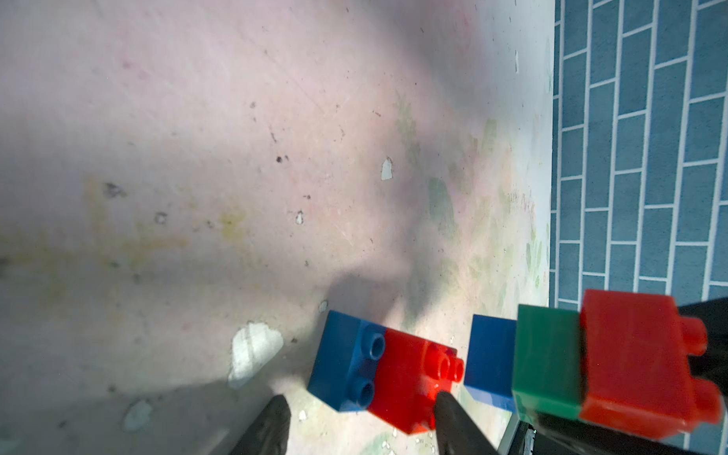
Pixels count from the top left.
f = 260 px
In this picture, how far from the camera is the point at (254, 181) (centimetres)? Answer in a sentence. -> Looking through the camera, the point at (254, 181) is about 7.8cm away.
Is the point at (356, 20) more distant from the camera than 20cm? Reply YES or NO. -> NO
How do the point at (377, 64) and the point at (199, 311) compare, which is closer to the camera? Answer in a sentence. -> In the comparison between the point at (377, 64) and the point at (199, 311), the closer to the camera is the point at (199, 311).
Distance of the point at (578, 57) from the lens (centimetres)? Answer in a sentence. -> The distance between the lens and the point at (578, 57) is 52.1cm.
How far away does the point at (427, 290) sit from the point where this was shot (centimetres)? Answer in a sentence. -> Judging by eye, the point at (427, 290) is 15.4cm from the camera.
Judge whether the point at (99, 345) lies more than 2.2cm away from the camera. Reply YES or NO. -> YES
